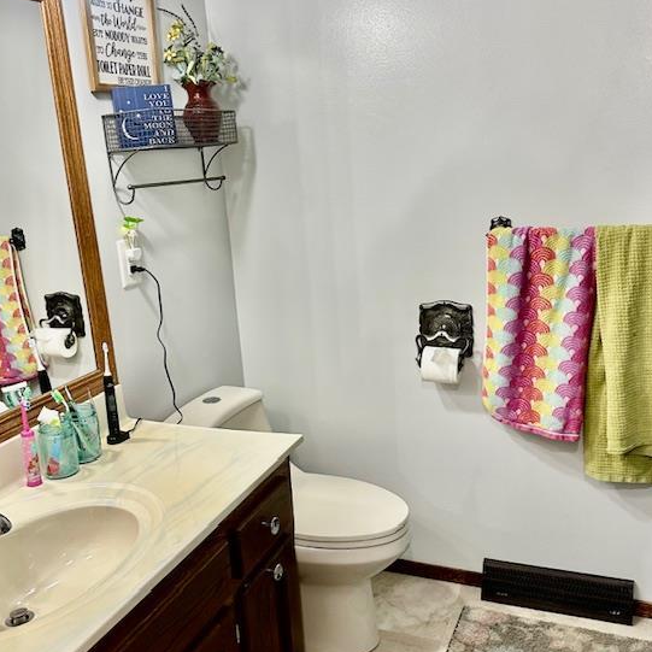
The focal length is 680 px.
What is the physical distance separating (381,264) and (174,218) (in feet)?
2.18

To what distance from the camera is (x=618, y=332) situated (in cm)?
185

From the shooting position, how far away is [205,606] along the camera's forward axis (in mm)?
1318

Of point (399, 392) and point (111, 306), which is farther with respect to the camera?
point (399, 392)

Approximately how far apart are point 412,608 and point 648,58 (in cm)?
177

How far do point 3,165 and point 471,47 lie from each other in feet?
4.17

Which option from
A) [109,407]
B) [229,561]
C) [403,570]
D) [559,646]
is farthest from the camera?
[403,570]

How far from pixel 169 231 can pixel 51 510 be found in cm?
97

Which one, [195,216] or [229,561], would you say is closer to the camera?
[229,561]

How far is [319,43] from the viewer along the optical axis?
6.82ft

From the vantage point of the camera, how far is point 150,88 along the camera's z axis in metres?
1.80

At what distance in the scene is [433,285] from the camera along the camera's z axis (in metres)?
2.13

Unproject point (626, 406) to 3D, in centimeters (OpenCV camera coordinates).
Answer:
(83, 22, 189)

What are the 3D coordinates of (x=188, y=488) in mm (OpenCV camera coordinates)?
(-291, 345, 1439)

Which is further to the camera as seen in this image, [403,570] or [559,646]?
[403,570]

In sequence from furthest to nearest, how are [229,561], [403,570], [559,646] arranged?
[403,570] → [559,646] → [229,561]

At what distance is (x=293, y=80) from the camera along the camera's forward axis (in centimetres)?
214

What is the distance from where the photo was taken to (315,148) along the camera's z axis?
217cm

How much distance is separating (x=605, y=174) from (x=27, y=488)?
1.66 meters

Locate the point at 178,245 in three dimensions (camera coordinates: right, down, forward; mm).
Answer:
(-461, -253, 2128)

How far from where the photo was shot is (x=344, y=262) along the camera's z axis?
7.31ft

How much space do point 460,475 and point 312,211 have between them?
998mm

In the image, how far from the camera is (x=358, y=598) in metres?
2.00
